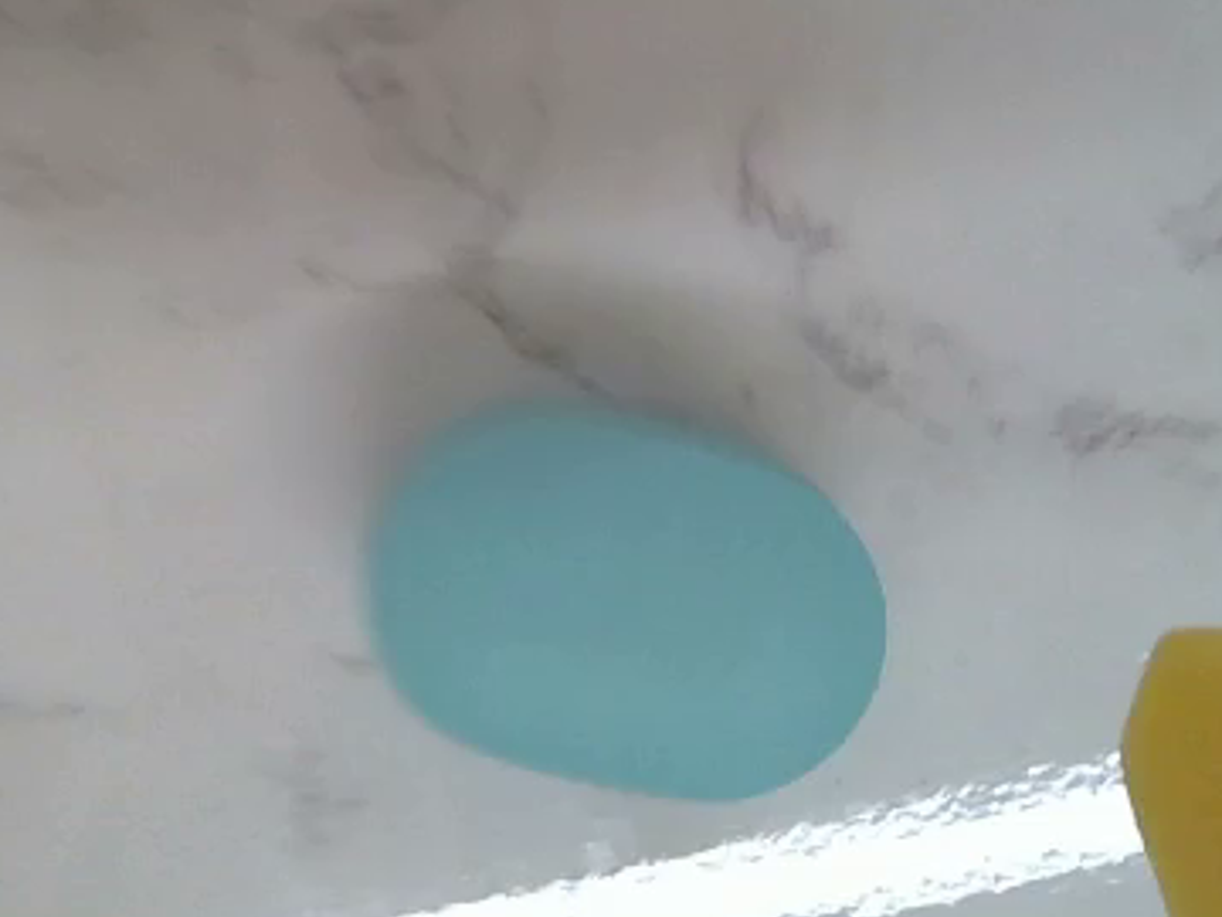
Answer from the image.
**In this image, is the teal rounded charging case @ (622, 599) narrower than 0.7in?**
nope

**The teal rounded charging case @ (622, 599) — how long is it? (Unit: inches) Number only.**
2.3

**Where along the depth axis is the teal rounded charging case @ (622, 599), counting from the camera? (Unit: inches) Number only.**
5.8

